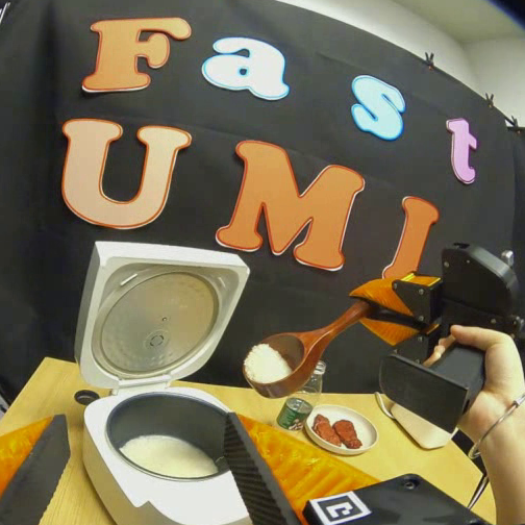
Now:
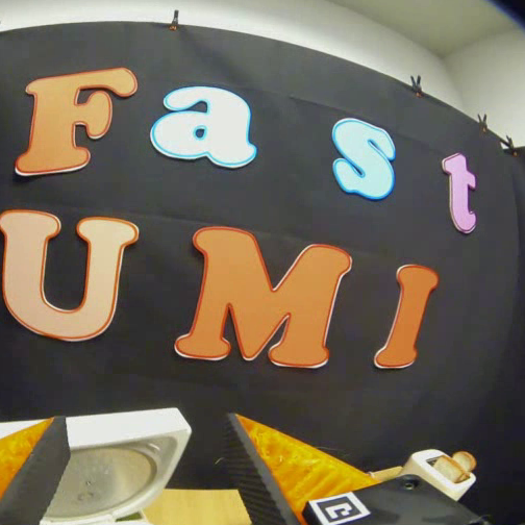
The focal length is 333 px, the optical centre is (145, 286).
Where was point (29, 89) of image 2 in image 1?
[94, 27]
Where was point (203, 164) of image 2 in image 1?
[245, 94]
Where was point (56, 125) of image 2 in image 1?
[120, 55]
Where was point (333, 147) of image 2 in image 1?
[352, 95]
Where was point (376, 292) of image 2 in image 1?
[385, 213]
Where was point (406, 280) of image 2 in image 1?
[410, 209]
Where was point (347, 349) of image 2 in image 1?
[359, 259]
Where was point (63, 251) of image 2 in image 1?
[122, 152]
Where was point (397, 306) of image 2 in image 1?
[402, 230]
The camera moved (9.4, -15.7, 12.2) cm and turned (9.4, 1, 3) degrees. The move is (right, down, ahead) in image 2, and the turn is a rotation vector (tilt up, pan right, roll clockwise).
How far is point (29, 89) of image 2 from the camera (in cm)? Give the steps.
In image 1: (94, 27)
Lens distortion: too large to triangulate
Estimated depth ≈ 66.9 cm
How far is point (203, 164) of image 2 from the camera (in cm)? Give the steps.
In image 1: (245, 94)
Lens distortion: too large to triangulate
Estimated depth ≈ 67.0 cm
